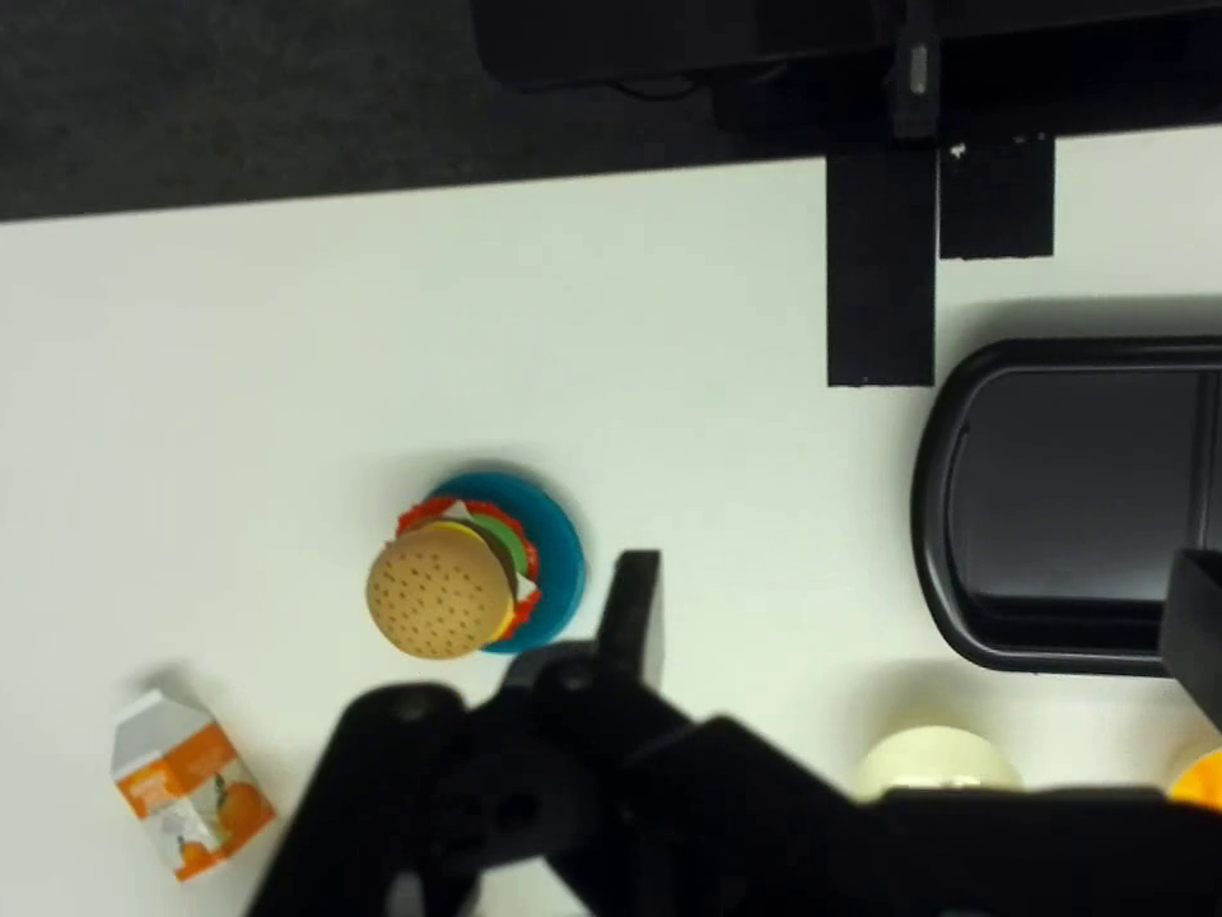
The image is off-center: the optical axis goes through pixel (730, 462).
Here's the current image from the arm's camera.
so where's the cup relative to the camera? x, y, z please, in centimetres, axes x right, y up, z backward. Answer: 10.2, -14.7, -46.1
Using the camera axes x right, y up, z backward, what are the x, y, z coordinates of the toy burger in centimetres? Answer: -13.4, -6.3, -43.7
